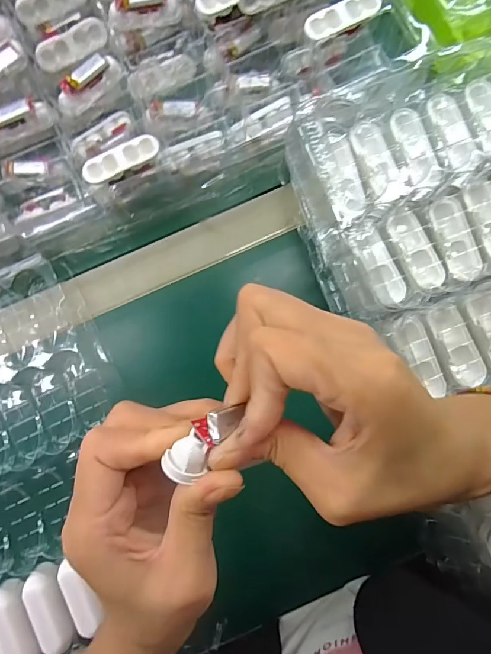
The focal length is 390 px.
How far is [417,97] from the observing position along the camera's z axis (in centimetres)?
30.1

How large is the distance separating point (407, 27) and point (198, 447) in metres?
0.361

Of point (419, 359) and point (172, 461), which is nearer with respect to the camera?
point (172, 461)

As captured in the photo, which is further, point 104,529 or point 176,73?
point 176,73

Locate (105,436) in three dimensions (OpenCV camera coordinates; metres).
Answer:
(-0.060, 0.047, 0.166)

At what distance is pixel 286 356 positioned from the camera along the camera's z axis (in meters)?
0.138

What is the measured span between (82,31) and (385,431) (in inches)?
15.54

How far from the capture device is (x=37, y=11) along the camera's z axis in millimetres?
338

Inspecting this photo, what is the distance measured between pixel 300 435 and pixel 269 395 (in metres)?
0.029

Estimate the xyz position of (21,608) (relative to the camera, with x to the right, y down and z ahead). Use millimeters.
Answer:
(-178, 223, 306)

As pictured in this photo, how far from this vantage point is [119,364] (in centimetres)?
35.2

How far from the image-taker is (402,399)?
0.136 m

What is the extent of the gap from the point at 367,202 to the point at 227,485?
0.239m

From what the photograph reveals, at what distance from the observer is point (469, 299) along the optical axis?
0.971ft

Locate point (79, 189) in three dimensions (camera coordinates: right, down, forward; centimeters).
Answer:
(-15.2, -12.5, 35.5)

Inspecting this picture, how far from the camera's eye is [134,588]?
166mm

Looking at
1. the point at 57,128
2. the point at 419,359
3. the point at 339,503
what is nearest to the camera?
the point at 339,503

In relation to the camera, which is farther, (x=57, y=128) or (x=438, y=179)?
(x=57, y=128)

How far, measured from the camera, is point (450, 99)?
0.308 meters

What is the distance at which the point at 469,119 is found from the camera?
0.304 meters

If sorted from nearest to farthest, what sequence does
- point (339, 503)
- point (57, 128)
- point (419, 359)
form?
point (339, 503), point (419, 359), point (57, 128)

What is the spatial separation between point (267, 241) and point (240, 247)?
26 millimetres

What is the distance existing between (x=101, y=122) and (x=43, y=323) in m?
0.189
